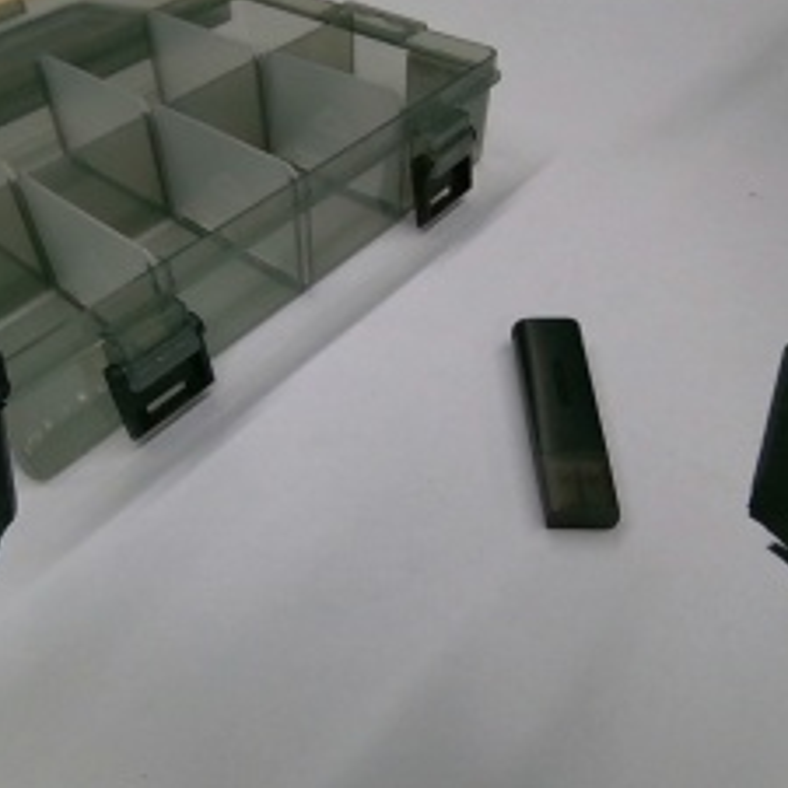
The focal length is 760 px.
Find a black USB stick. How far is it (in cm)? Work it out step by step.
Pixel: (569, 446)
Endpoints: (531, 430), (596, 417)
Apparent size = √((596 − 531)² + (430 − 417)²) = 66 px
Actual size ≈ 1.6 cm
Distance from the camera = focal length × actual size ÷ apparent size = 760 × 1.6 ÷ 66 = 18.4 cm
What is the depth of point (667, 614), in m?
0.16
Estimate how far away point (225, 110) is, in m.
0.26
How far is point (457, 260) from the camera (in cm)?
24.3
